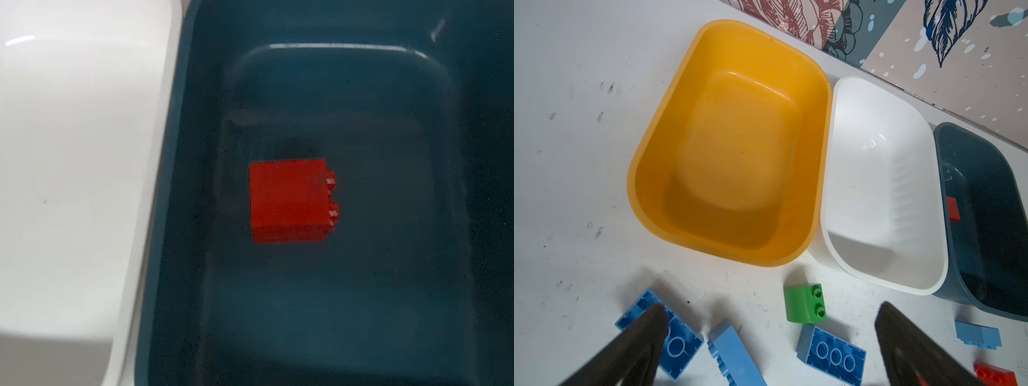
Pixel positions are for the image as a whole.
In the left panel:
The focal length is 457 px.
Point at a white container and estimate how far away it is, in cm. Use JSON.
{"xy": [5, 183], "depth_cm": 27.4}
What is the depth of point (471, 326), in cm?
22.2
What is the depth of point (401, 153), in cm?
25.7
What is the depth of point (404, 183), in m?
0.251
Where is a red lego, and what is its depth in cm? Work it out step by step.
Location: (293, 202)
Opposite edges: (250, 203), (332, 199)
Size in pixels = sqrt((332 - 250)^2 + (203 - 199)^2) = 82 px
Real size: about 3.9 cm
Depth = focal length * real size / size in pixels = 457 * 3.9 / 82 = 21.7 cm
